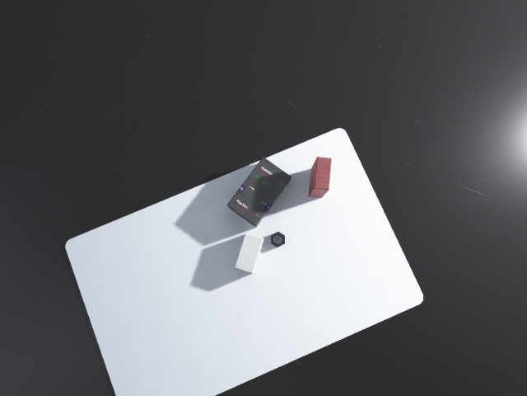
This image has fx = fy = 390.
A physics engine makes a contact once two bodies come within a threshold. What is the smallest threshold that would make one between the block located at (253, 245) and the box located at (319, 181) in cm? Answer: ~8.8 centimeters
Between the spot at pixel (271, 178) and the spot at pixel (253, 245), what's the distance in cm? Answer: ~9.3 centimeters
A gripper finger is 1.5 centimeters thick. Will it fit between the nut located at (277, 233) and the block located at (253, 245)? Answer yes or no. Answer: No
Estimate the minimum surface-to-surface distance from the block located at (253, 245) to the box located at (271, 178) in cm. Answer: ~1.2 centimeters
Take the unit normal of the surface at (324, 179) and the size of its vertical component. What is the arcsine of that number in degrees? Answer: ~90 degrees
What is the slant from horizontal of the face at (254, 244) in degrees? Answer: ~0 degrees
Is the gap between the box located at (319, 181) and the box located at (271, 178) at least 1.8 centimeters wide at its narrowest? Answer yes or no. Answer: Yes
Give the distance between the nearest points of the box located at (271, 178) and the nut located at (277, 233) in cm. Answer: ~2.3 centimeters
